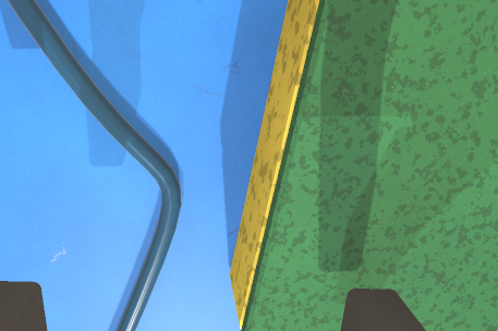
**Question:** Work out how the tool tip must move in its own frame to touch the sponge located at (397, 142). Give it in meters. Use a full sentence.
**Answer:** From the current fingertip position, the sponge located at (397, 142) is reached by moving 0.045 metres to the right, 0.040 metres up and 0.015 metres forward.

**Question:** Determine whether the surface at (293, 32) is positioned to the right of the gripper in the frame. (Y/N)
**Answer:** Y.

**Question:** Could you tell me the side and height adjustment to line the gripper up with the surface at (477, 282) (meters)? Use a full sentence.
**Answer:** Before approaching the surface at (477, 282), the arm must first move 0.072 metres to the right and 0.003 metres up.

